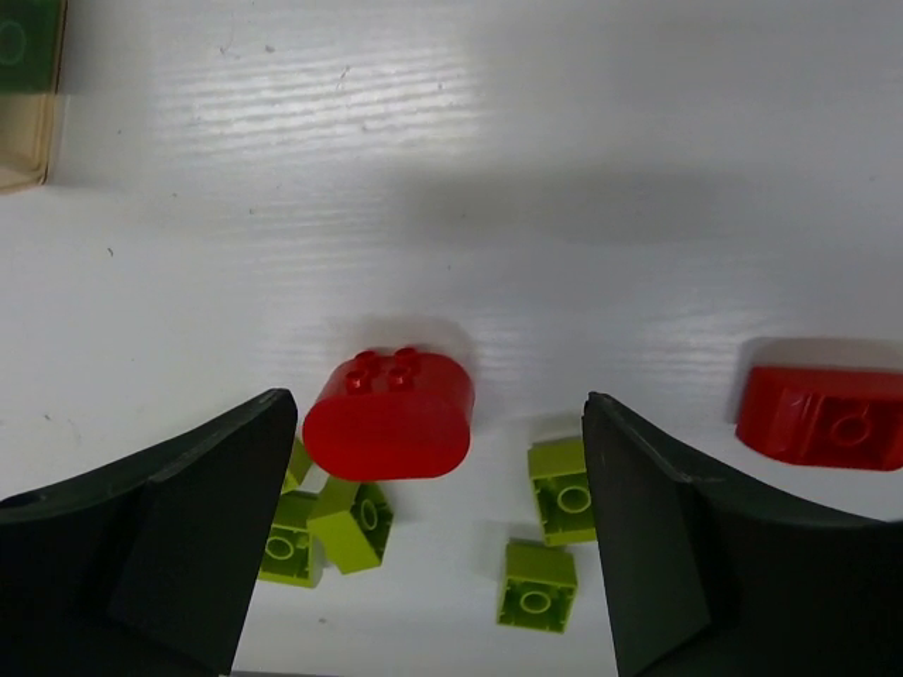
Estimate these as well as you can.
[INFO] lateral correction for the dark green brick: left
[INFO] fingertip distance (the red rounded lego @ (390, 415)): 2.1 in
[INFO] fingers to the dark green brick forward along the gripper's pointing direction: 4.0 in
